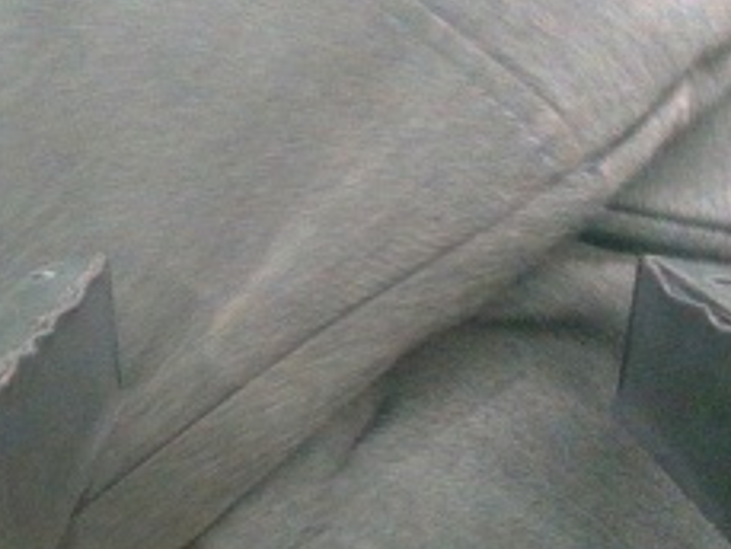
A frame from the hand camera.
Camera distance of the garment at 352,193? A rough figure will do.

about 11 centimeters

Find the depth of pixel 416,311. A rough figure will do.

about 10 centimeters

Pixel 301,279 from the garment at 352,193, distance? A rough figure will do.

about 2 centimeters

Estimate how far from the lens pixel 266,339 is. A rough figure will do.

about 10 centimeters

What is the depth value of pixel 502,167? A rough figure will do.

about 11 centimeters

